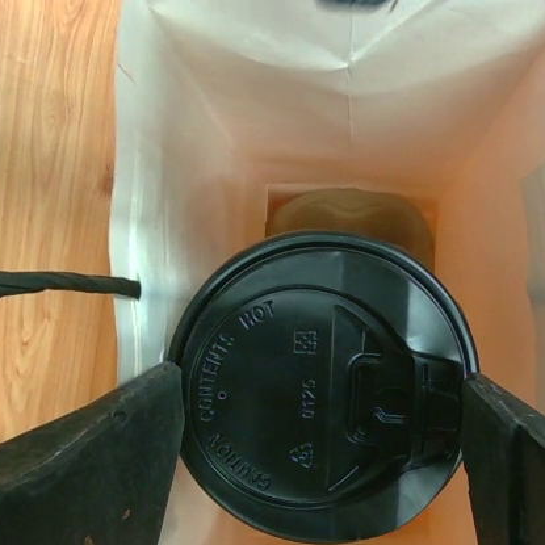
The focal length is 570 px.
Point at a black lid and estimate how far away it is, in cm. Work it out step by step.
Location: (322, 351)
Edges: (288, 539), (347, 236)
Span in pixels = sqrt((347 - 288)**2 + (539 - 236)**2) = 309 px
Actual span ~ 8.2 cm
Distance = focal length * actual span / span in pixels = 570 * 8.2 / 309 = 15.1 cm
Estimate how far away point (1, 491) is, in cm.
7.1
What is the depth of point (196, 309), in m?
0.150
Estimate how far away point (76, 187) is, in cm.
30.9
